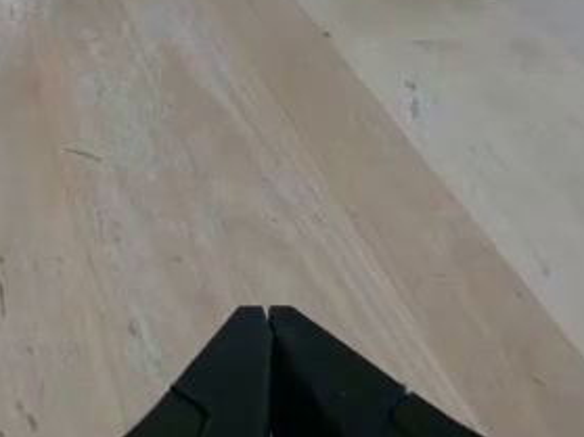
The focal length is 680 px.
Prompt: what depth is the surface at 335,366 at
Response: The depth at the surface at 335,366 is 0.082 m.

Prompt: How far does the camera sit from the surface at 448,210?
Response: The estimated depth of the surface at 448,210 from the camera is 0.258 m.

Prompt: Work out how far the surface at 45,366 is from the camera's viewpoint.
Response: In this image, the depth of the surface at 45,366 is roughly 0.166 m.

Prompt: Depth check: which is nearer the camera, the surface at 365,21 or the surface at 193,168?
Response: Comparing how far the surface at 365,21 and the surface at 193,168 are from the camera, the nearer is the surface at 193,168.

